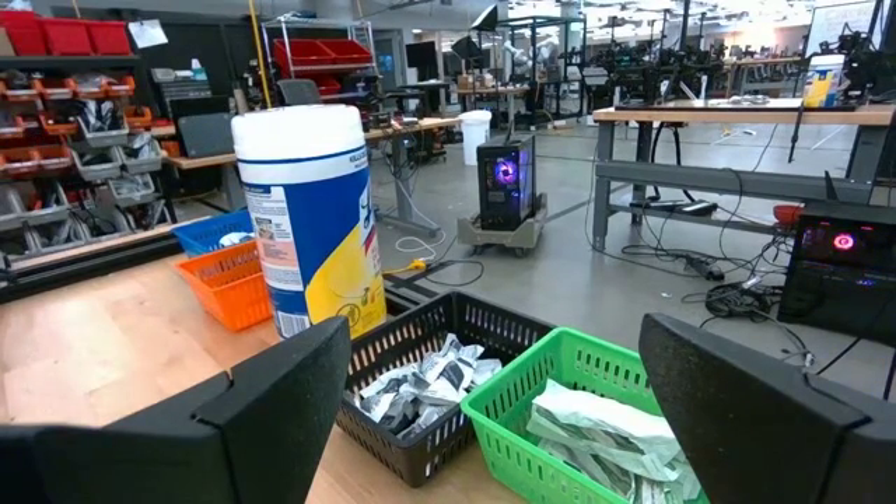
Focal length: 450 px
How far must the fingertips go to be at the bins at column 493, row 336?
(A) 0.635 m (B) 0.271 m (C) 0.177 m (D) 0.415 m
(B) 0.271 m
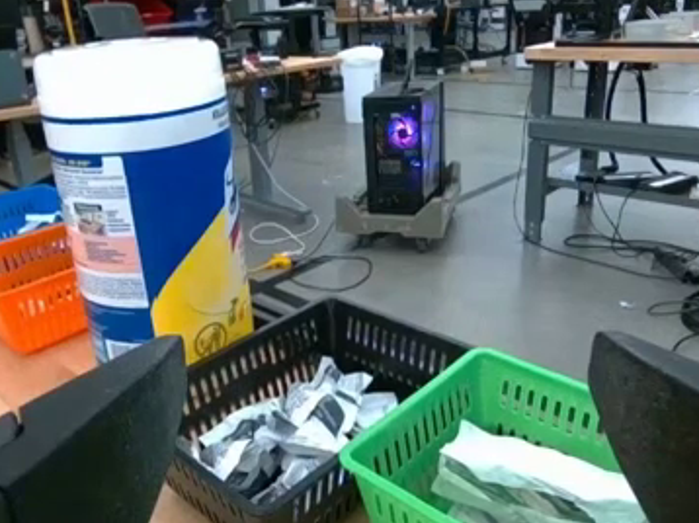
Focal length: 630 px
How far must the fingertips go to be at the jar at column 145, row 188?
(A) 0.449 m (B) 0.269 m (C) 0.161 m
(B) 0.269 m
